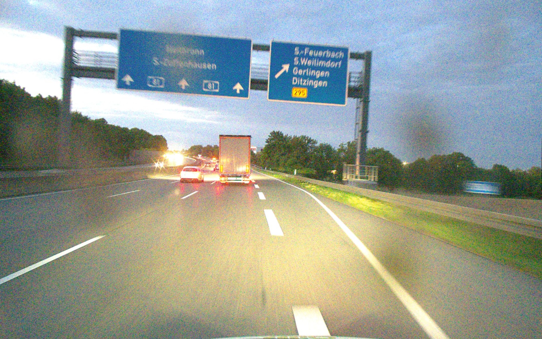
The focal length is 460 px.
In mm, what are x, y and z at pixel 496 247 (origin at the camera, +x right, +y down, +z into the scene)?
(4137, 1437, 8543)

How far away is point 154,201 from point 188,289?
14.2 meters

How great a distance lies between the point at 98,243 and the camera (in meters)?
8.93

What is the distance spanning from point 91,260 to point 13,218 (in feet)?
22.8

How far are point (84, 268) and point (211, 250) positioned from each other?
230 cm

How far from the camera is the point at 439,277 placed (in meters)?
6.60

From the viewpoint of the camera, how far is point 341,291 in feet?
18.7

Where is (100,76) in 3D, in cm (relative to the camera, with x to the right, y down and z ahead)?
(-1192, -583, 3099)

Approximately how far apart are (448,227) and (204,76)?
23837mm

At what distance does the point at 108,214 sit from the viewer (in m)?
14.1

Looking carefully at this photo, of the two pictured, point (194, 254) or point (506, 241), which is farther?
point (506, 241)

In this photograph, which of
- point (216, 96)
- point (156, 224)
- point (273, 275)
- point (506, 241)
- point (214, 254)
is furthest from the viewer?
point (216, 96)

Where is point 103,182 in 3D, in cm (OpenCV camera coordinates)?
(-1290, 113, 3416)

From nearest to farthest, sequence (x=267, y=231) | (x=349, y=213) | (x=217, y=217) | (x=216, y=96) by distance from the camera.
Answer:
(x=267, y=231) < (x=217, y=217) < (x=349, y=213) < (x=216, y=96)

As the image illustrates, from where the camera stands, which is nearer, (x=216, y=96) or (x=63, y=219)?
(x=63, y=219)

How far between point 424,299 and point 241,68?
27467 millimetres

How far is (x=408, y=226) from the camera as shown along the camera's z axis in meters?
12.3

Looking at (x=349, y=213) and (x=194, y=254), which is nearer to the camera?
(x=194, y=254)

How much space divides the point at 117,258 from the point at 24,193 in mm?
17224

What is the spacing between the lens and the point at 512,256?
8.11m

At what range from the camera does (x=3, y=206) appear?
15.9m

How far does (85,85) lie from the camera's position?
98.9 feet

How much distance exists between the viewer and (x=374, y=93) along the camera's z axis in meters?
31.5
